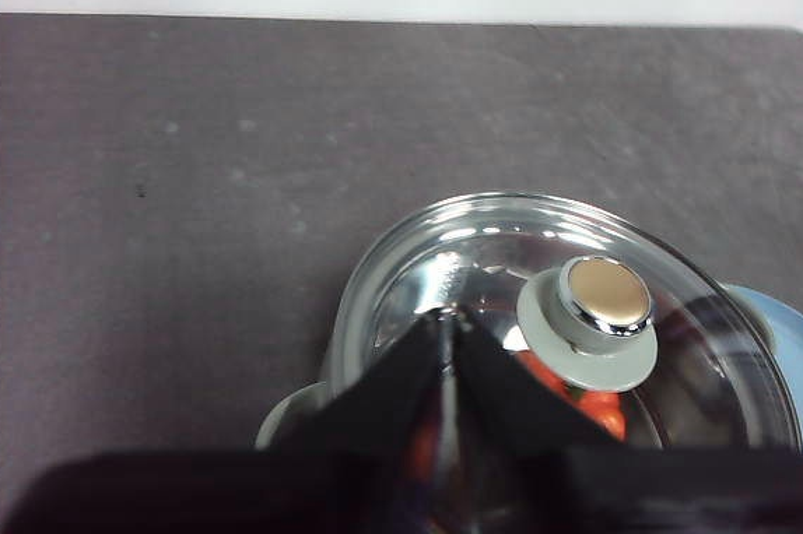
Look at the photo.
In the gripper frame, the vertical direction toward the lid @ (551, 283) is down.
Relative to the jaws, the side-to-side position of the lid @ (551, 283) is 5.0 centimetres right.
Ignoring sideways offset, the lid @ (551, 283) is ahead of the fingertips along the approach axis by 15.6 centimetres.
